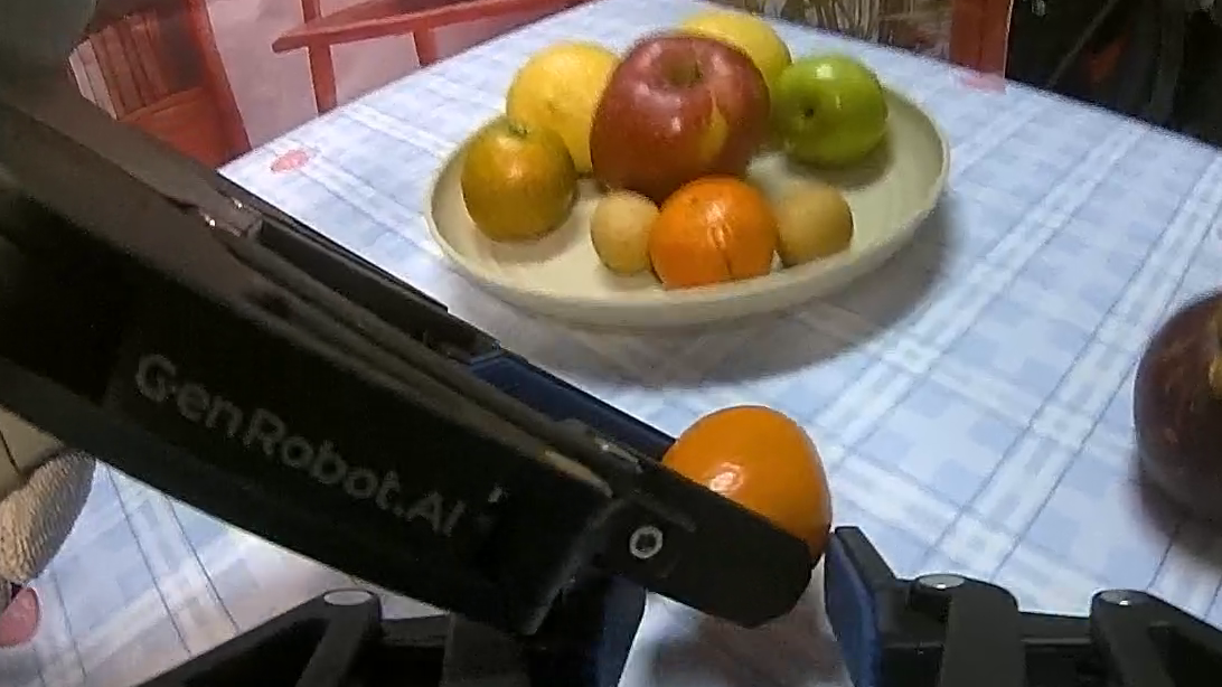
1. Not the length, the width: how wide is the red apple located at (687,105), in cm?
5.7 cm
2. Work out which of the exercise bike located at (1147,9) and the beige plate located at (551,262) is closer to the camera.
the beige plate
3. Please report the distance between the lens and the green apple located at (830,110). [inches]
12.0 in
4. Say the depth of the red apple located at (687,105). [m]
0.269 m
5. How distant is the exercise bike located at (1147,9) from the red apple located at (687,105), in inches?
37.7 in
